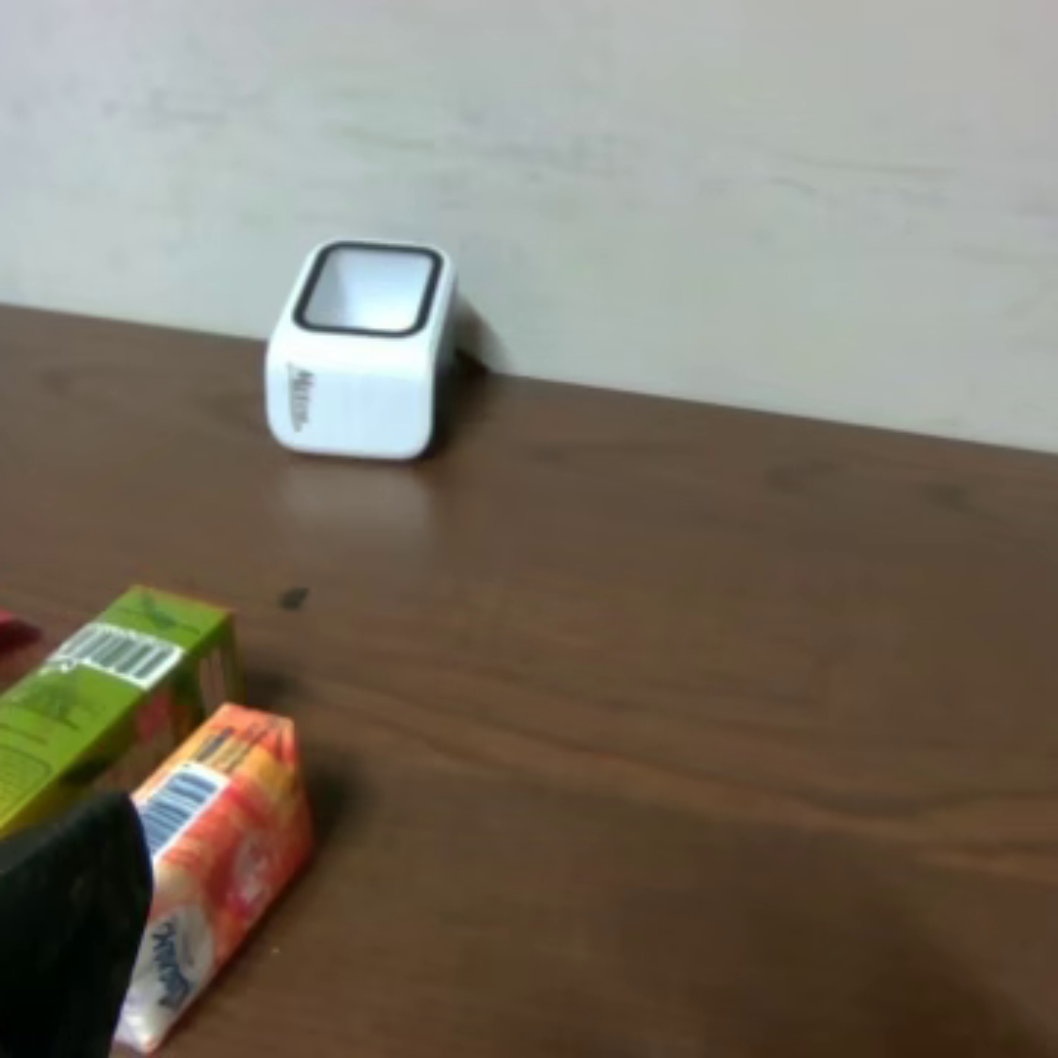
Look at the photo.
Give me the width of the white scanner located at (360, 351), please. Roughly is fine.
Roughly 9 cm.

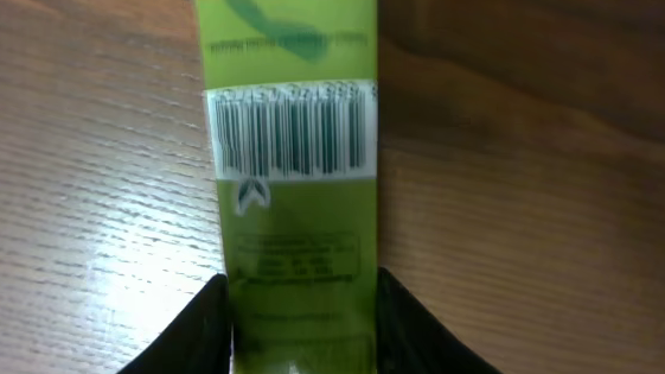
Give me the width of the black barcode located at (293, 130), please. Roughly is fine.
Roughly 2 cm.

